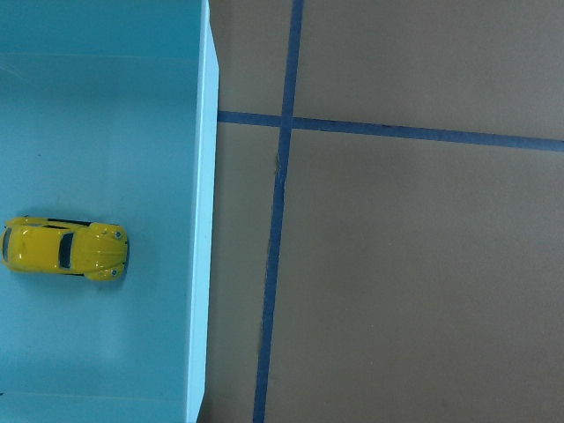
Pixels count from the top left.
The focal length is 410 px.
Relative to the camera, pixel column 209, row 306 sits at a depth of 14.3 inches.
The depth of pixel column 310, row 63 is 14.6 inches.
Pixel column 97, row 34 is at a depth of 13.3 inches.
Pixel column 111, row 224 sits 14.4 inches from the camera.
